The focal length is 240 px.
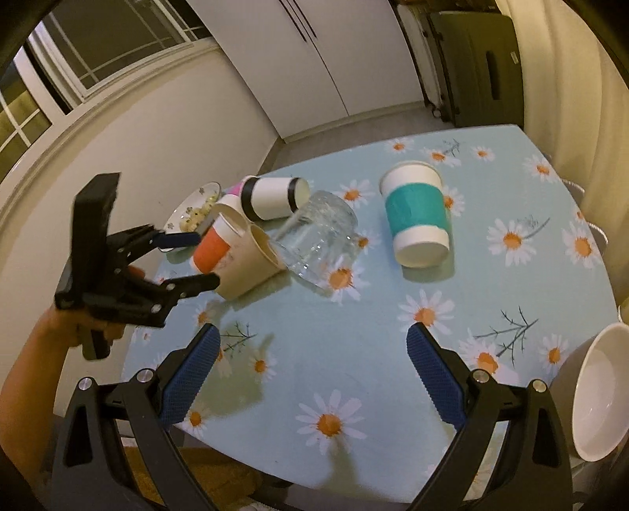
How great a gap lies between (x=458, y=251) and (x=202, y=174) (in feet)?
3.49

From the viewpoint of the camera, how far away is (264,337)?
0.888ft

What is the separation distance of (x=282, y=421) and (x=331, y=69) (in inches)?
61.60

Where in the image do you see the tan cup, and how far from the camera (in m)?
(252,263), 0.276 m

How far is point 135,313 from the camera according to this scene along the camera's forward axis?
0.487 ft

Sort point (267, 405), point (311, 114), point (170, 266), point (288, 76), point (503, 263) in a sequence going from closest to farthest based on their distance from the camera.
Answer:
point (503, 263), point (267, 405), point (170, 266), point (288, 76), point (311, 114)

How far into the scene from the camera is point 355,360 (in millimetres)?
212

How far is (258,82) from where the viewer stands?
3.932ft

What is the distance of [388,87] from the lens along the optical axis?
1.11 metres

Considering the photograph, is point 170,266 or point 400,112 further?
point 400,112

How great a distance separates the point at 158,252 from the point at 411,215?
84.6 cm

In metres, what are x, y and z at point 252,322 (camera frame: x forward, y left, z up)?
(0.291, 0.075, -0.078)

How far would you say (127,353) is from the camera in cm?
38.5

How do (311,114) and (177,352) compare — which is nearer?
(177,352)

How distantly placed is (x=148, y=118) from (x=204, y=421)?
1.03m

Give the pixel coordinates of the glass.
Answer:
[319, 236]

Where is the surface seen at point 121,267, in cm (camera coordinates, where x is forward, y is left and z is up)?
(17.4, 17.8, -0.6)

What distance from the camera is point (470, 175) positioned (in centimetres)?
26.3

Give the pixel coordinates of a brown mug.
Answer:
(598, 393)

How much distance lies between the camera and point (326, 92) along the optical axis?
122.4cm
